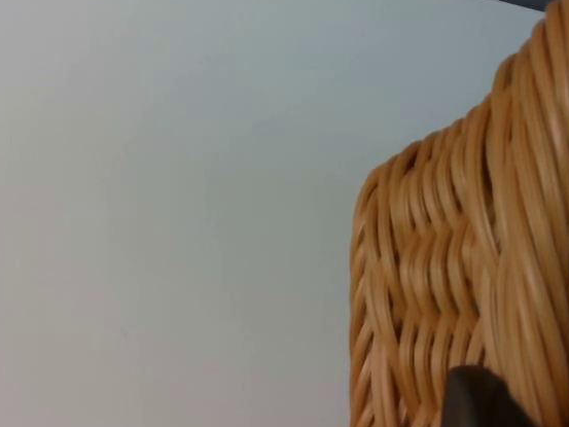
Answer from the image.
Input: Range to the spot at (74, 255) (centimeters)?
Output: 28.7 centimeters.
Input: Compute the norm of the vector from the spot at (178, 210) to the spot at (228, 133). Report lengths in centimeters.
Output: 5.6 centimeters.
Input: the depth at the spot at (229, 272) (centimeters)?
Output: 32.3 centimeters.
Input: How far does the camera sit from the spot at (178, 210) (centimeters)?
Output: 31.9 centimeters.
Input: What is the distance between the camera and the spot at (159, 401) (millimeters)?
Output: 290 millimeters.
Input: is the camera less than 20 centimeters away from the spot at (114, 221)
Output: No.
